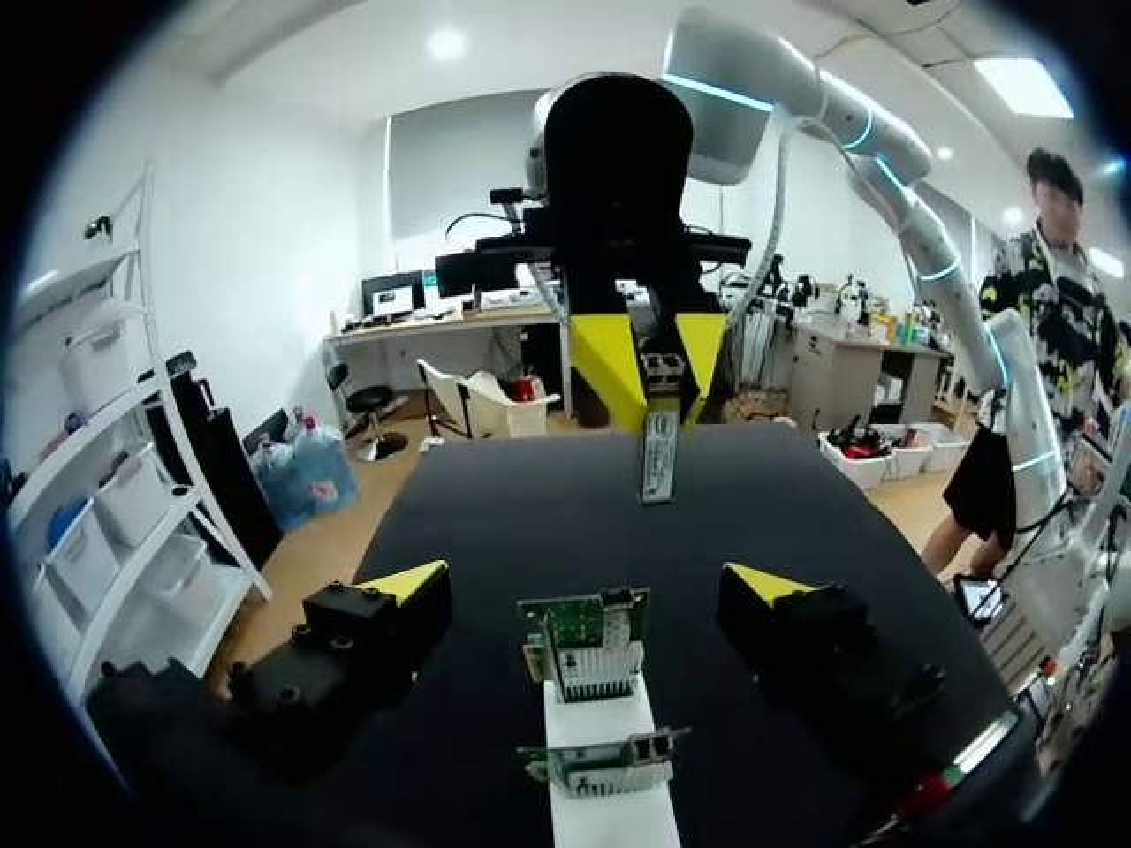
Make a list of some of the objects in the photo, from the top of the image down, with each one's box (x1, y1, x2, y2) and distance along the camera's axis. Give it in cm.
computer monitor: [361, 270, 426, 316], 253.5 cm
white desk: [325, 307, 573, 417], 215.5 cm
gray cabinet: [788, 325, 942, 431], 157.4 cm
white chair: [417, 359, 560, 438], 141.0 cm
black office stool: [325, 362, 408, 461], 193.0 cm
white storage bin: [818, 433, 894, 491], 149.4 cm
green circuit board: [520, 588, 649, 700], 18.6 cm

